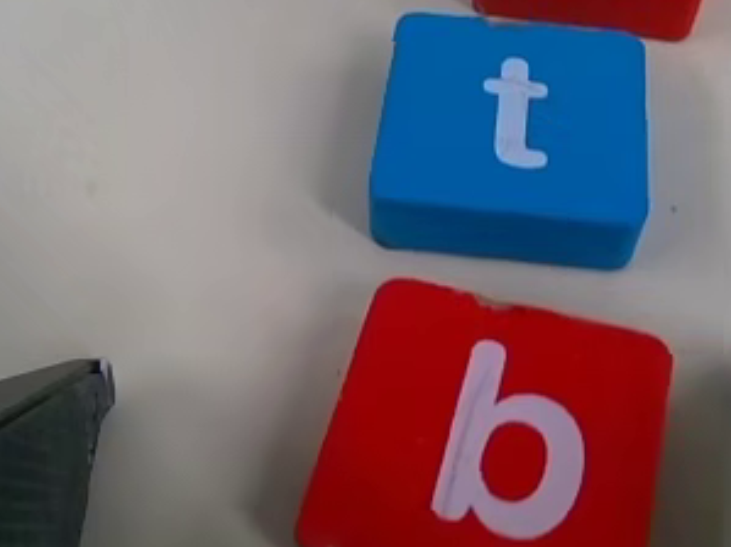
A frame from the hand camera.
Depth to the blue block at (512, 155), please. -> About 0.109 m from the camera.
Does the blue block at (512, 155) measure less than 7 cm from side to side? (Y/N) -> Y
